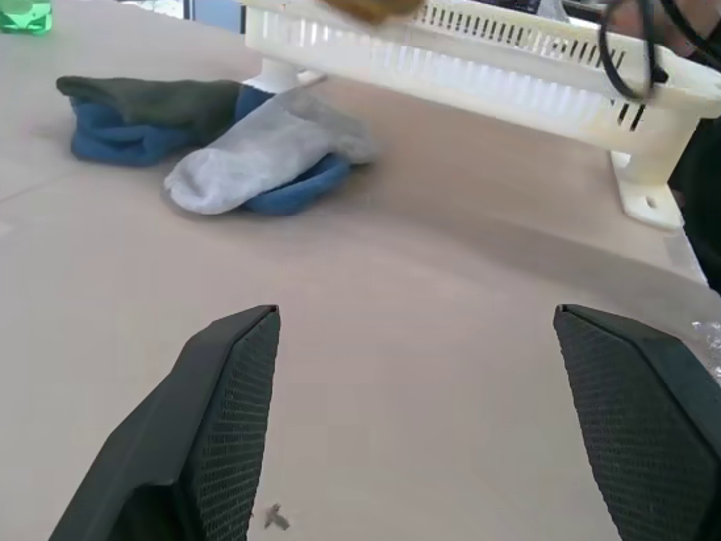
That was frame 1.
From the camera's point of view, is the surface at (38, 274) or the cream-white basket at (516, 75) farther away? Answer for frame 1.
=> the cream-white basket at (516, 75)
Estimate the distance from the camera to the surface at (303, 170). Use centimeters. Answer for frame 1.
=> 31.9 centimetres
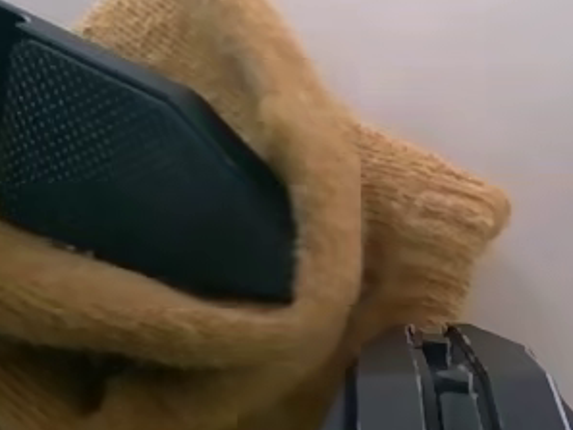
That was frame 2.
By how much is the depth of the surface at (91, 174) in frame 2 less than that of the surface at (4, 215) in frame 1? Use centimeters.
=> 15.7 centimetres
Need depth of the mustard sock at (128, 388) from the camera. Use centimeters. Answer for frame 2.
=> 9.5 centimetres
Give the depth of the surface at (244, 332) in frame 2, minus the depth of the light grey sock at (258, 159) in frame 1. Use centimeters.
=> -21.7 centimetres
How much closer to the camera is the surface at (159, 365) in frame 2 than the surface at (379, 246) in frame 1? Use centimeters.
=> 19.8 centimetres
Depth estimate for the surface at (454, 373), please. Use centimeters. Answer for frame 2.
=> 8.1 centimetres
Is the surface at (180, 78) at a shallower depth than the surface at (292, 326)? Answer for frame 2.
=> no
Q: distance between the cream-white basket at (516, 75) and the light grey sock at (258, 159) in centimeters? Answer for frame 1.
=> 17.0 centimetres
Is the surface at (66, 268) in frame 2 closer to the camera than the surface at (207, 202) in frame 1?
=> yes
